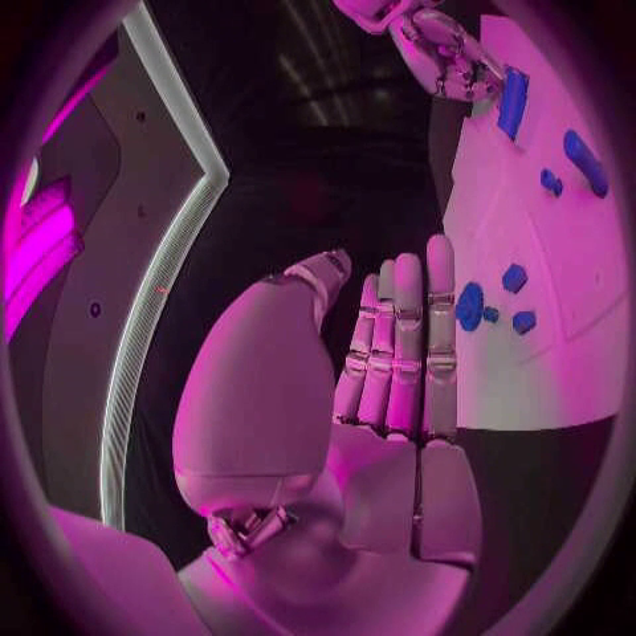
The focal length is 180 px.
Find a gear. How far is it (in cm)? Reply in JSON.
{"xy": [471, 304], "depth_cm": 19.4}
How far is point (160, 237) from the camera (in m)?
1.132
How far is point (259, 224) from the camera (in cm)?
112.3
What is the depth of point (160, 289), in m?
1.129
